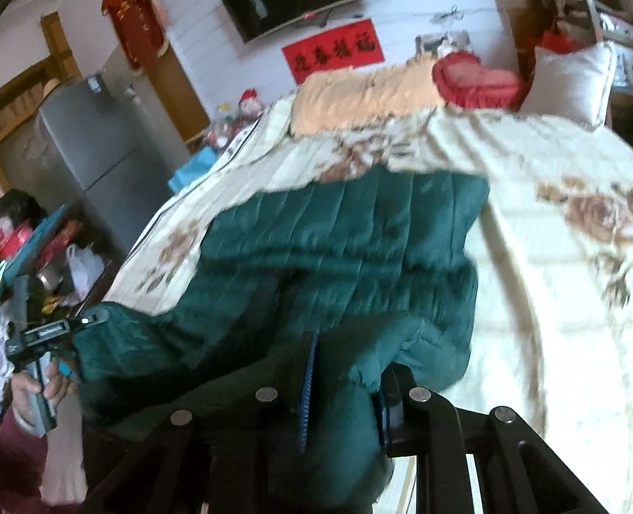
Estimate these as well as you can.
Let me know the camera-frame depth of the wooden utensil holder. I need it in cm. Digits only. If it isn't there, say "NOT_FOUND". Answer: NOT_FOUND
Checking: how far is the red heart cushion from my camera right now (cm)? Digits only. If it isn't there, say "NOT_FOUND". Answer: 75.3
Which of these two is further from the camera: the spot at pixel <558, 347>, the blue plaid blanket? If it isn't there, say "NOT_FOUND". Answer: NOT_FOUND
